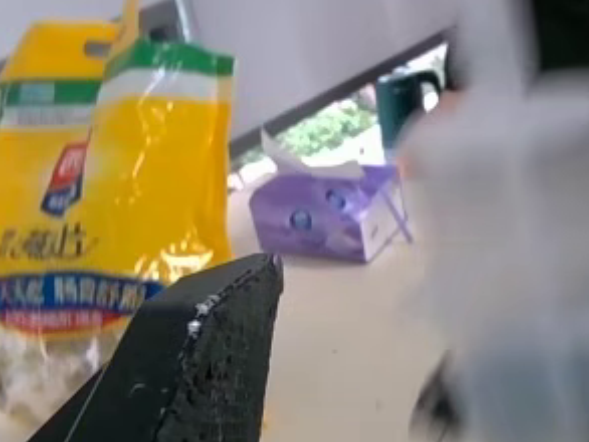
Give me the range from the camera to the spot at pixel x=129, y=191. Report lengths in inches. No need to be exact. About 21in.
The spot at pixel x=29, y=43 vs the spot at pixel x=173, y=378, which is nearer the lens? The spot at pixel x=173, y=378.
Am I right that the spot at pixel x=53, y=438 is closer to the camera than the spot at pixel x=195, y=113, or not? Yes.
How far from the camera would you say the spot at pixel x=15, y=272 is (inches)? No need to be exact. About 22in.
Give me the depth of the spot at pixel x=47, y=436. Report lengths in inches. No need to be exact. About 3in.
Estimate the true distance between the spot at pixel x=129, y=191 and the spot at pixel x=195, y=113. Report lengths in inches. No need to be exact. About 3in.
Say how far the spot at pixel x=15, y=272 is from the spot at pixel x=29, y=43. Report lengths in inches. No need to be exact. About 7in.
